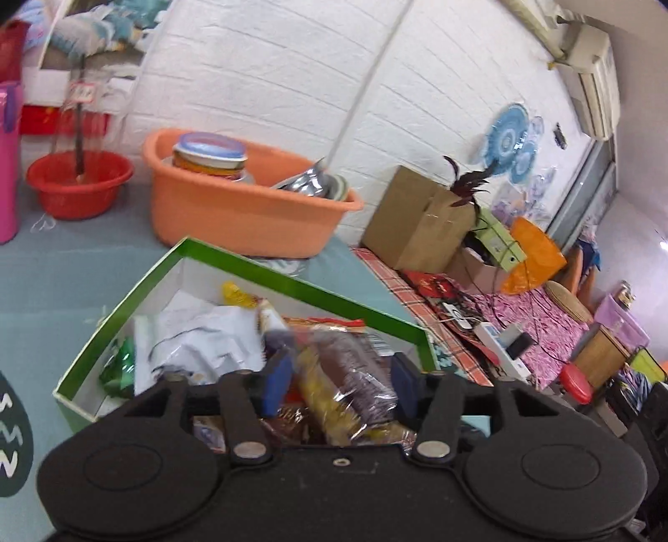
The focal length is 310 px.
Distance of the orange basin located at (246, 204) relative to the spot at (455, 359)?
A) 481 millimetres B) 235 millimetres
A
What's the distance to the green snack box located at (292, 284) from the camera position?
A) 129 millimetres B) 305 millimetres C) 199 millimetres
B
what depth is the orange basin located at (246, 204) at
A) 346 millimetres B) 191 millimetres
A
How far away does the spot at (424, 53) sit from the point where this was shot?
A) 1064 millimetres B) 572 millimetres C) 308 millimetres D) 1977 millimetres
B
Compute the depth of the spot at (456, 211) in camera coordinates.
A) 781 millimetres B) 512 millimetres
A
For this image, is the cardboard box located at (418, 221) less than 300 millimetres away from the camera?
A) Yes B) No
B
